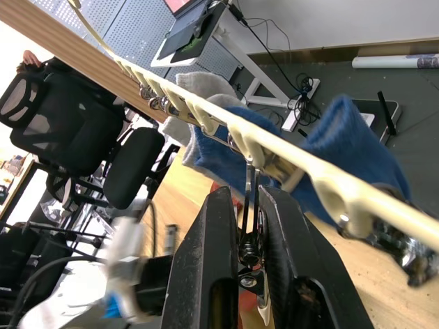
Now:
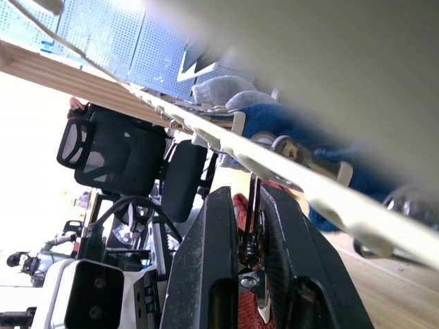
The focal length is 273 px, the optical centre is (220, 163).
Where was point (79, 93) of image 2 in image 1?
[45, 44]
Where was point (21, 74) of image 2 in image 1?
out of view
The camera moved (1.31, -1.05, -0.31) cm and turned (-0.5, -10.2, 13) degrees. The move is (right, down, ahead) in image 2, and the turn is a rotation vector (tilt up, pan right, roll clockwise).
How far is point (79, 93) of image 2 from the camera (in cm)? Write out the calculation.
Match in image 1: (45, 44)
Lens distortion: small
Without the rotation = (45, 44) rotated by (0.5, 10.2, -13) degrees = (87, 86)
Disparity in x = 87 - 79 = 8 px, too small to triangulate
Estimated depth: about 44.2 cm
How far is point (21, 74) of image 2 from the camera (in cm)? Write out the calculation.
Match in image 1: out of view, so can't triangulate
Estimated depth: about 40.2 cm
